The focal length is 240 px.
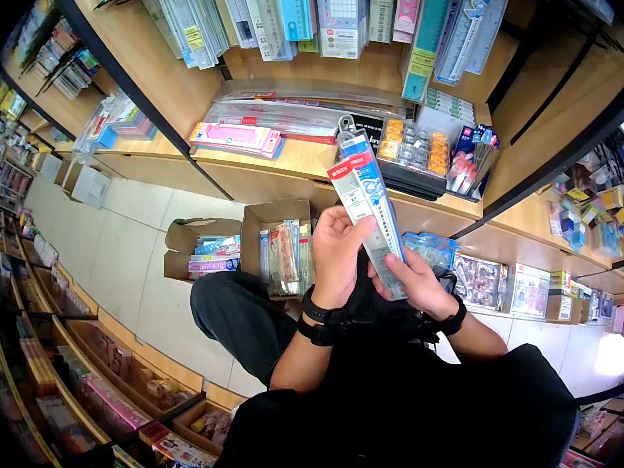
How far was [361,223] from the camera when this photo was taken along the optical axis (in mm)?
303

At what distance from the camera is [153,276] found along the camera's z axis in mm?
995

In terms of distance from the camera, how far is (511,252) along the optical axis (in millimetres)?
817

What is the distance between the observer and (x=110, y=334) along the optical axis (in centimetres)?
87.9

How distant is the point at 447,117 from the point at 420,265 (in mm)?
403

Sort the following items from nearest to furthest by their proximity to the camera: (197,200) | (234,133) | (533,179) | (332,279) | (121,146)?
(332,279)
(533,179)
(234,133)
(121,146)
(197,200)

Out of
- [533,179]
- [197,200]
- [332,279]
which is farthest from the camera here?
[197,200]

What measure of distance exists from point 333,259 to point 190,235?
856 millimetres

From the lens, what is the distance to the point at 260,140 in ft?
1.868

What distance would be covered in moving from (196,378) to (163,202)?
0.887 meters

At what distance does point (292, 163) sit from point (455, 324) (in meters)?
0.525

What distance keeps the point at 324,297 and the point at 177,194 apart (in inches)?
43.52

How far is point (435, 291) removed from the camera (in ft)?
0.951

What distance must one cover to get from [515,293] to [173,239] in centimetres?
146.9

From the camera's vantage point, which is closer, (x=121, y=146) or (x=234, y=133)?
(x=234, y=133)

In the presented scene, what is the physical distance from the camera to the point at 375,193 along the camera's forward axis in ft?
0.946

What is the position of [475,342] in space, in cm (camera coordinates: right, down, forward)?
(26.1, 17.6, 29.1)

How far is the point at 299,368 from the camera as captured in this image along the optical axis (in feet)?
1.070

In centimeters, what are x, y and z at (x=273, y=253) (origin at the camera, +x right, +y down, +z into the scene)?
(-15.2, 7.8, 93.8)

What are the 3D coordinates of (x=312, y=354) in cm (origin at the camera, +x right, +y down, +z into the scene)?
(-0.1, 17.7, 32.5)

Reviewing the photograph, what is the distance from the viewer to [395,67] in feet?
1.686

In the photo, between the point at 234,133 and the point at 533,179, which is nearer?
the point at 533,179
